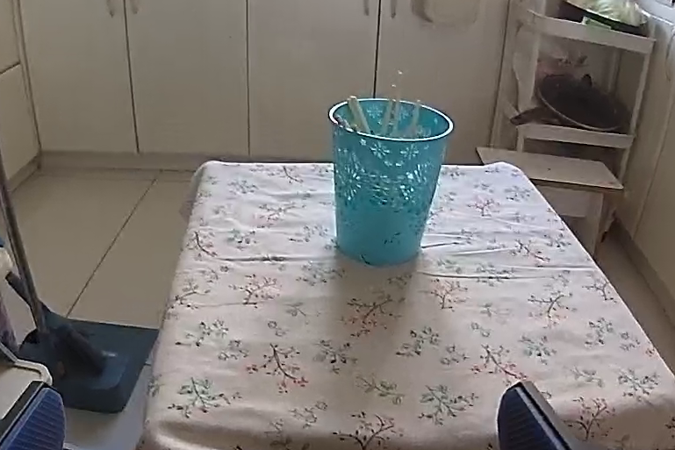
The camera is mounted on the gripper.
For my lab report, what is the width of the turquoise basket? I need it in m.

0.113 m

What is the maximum extent of the turquoise basket? I need it in m.

0.196 m

Guess how far the bench is from the lens. I need it in m.

0.491 m

